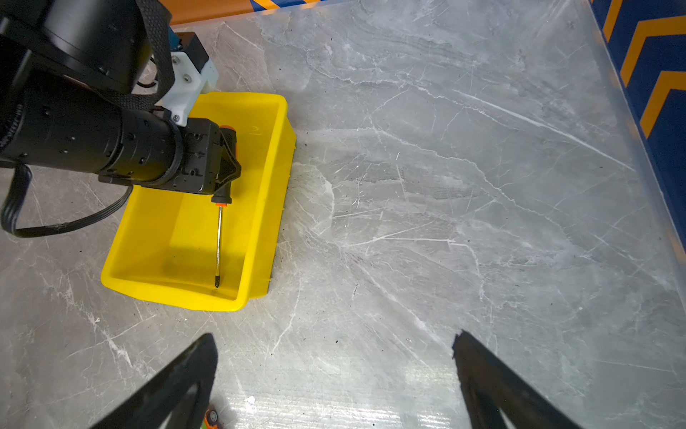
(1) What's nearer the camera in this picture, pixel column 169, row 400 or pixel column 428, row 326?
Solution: Comparing pixel column 169, row 400 with pixel column 428, row 326, the nearer to the camera is pixel column 169, row 400.
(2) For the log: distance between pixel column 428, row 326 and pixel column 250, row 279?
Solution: The real-world distance between pixel column 428, row 326 and pixel column 250, row 279 is approximately 20.6cm.
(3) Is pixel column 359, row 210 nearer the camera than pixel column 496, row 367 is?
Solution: Nope.
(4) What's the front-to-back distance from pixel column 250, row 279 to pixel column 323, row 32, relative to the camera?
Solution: Seen from the camera, pixel column 323, row 32 lies further off than pixel column 250, row 279 by about 17.5cm.
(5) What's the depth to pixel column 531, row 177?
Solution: Pixel column 531, row 177 appears at a camera distance of 30.3cm.
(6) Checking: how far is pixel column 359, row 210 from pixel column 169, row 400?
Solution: The real-world distance between pixel column 359, row 210 and pixel column 169, row 400 is approximately 27.3cm.
